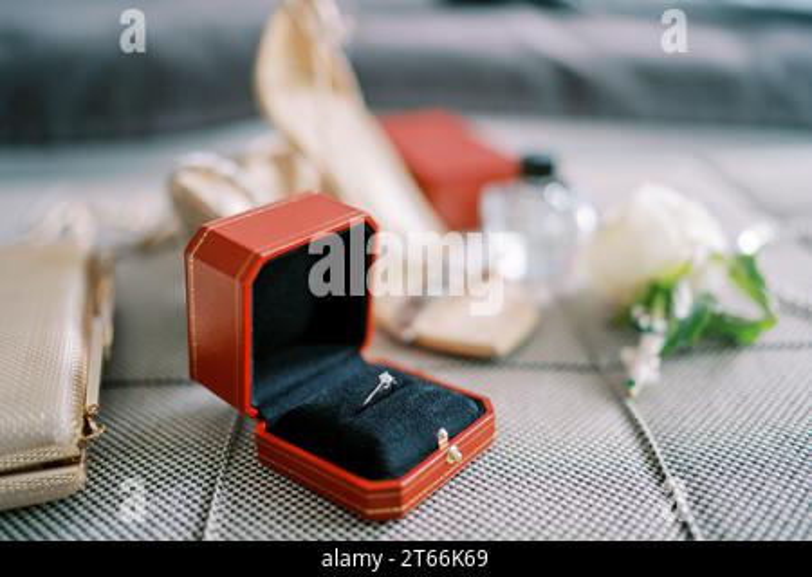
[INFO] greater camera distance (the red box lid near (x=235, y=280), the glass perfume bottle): glass perfume bottle
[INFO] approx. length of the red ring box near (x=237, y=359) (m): 0.110
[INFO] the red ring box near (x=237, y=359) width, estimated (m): 0.056
